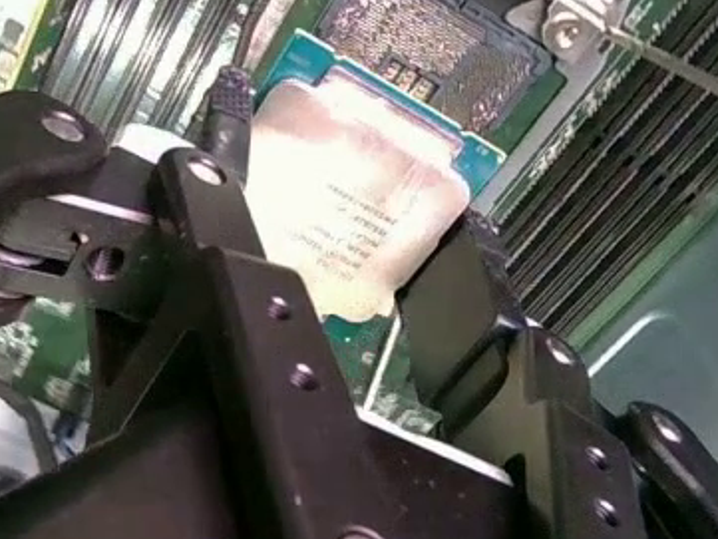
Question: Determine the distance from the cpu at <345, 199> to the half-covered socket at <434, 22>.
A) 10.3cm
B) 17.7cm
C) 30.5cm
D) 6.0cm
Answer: D)

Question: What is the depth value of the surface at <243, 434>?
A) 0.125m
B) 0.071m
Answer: B)

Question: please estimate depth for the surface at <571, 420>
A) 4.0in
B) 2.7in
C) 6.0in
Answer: A)

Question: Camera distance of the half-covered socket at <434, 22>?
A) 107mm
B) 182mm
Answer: B)

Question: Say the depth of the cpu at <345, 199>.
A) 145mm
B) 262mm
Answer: A)

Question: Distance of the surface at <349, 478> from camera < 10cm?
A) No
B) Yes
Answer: B)

